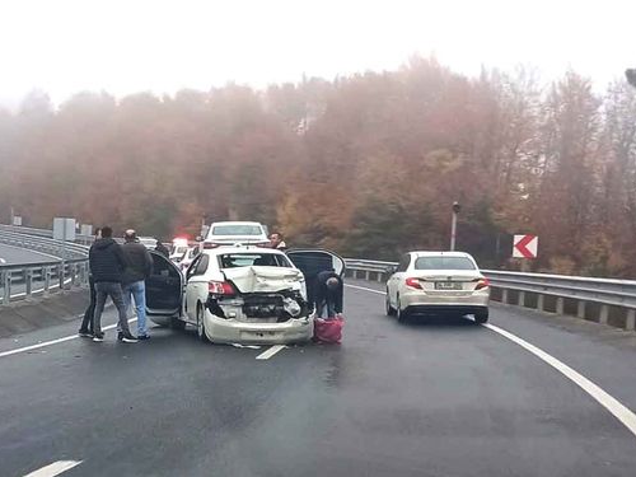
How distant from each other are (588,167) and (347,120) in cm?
2280

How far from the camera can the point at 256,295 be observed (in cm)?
1319

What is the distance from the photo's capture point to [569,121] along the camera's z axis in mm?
49864

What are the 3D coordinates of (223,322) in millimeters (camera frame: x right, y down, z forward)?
(-1416, 1254, 13170)

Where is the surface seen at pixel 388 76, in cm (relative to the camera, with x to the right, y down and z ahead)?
(518, -1185, 6469)

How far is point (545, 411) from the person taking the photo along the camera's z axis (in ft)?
26.9

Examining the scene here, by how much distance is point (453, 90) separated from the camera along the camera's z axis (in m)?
57.1

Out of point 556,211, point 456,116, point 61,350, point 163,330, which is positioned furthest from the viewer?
point 456,116

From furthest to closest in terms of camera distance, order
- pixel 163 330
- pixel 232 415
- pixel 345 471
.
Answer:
pixel 163 330 → pixel 232 415 → pixel 345 471

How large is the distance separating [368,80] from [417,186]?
16.5 m

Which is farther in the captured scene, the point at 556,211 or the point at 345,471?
the point at 556,211

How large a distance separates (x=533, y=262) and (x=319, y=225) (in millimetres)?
19502

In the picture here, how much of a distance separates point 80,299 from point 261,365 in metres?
11.7

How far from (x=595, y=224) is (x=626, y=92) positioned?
12.8 metres

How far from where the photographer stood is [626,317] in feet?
59.0

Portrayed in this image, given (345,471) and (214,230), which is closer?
(345,471)

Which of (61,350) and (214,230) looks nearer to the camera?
(61,350)

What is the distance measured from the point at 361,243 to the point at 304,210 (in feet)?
31.2

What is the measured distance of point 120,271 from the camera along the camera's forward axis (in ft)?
45.5

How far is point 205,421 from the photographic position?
25.3 feet

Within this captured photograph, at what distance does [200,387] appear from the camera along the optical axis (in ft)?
31.4

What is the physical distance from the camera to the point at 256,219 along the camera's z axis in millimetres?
69806

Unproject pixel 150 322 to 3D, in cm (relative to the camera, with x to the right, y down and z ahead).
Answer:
(-339, 170, 1784)
